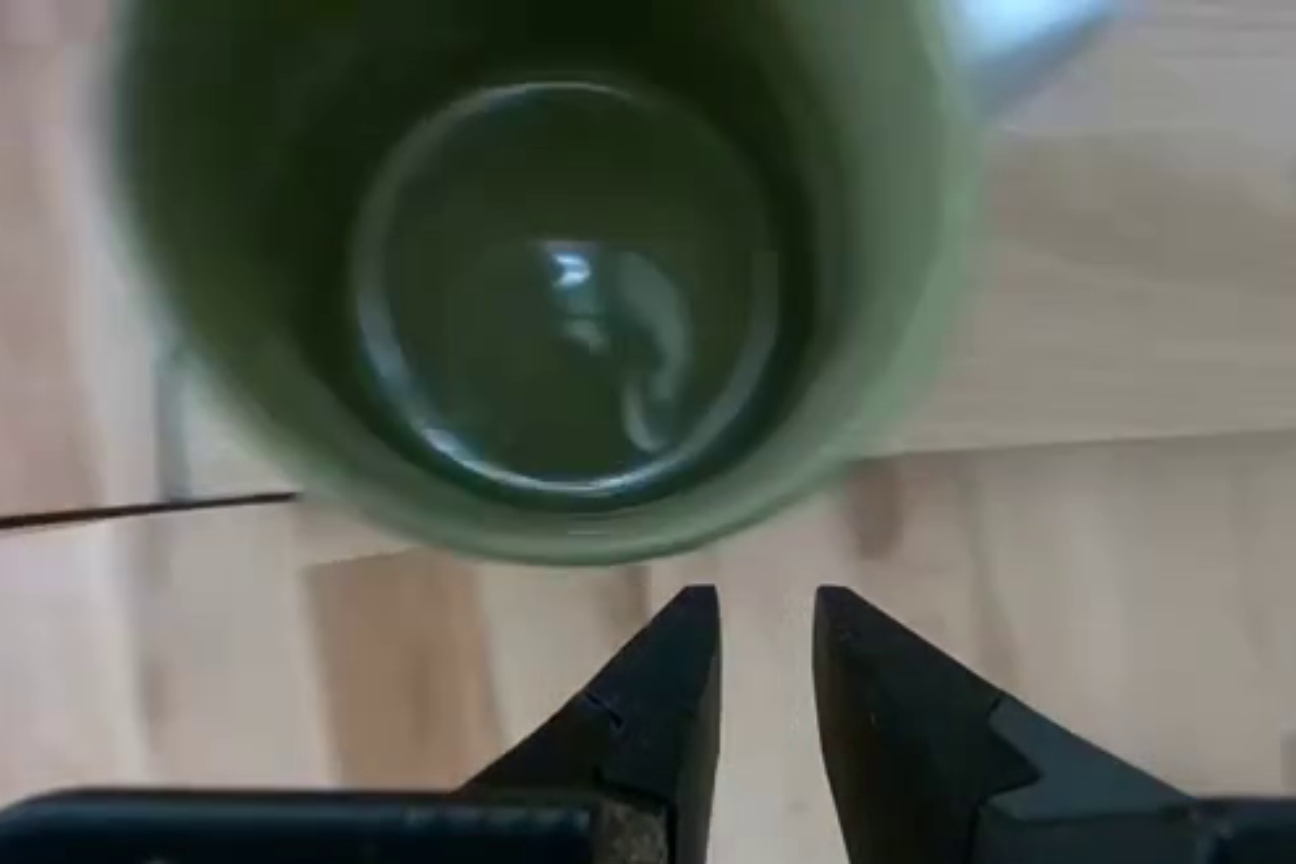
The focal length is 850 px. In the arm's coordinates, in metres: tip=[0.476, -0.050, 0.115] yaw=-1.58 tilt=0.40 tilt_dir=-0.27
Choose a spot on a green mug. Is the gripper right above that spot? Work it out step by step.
Green mug: at (551, 239)
Where the gripper would land: (689, 567)
Gap right in the picture ≈ -0.032 m
Gap up in the picture ≈ 0.061 m
Picture right, in the arm's axes = (cos(yaw), sin(yaw)) = (cos(-1.58), sin(-1.58)) = (-0.009, -1.000)
Picture up, in the arm's axes = (-sin(yaw), cos(yaw)) = (1.000, -0.009)
Move = gap right * picture right + gap up * picture up = -0.032 * (-0.009, -1.000) + 0.061 * (1.000, -0.009) = (0.061, 0.031) m
New position = tip + move = (0.476, -0.050) + (0.061, 0.031) = (0.537, -0.019) m
Distance to move = sqrt(0.061^2 + 0.031^2) = 0.068 m
Lined up (within 0.02 m)? 0.068 >= 0.02, so no
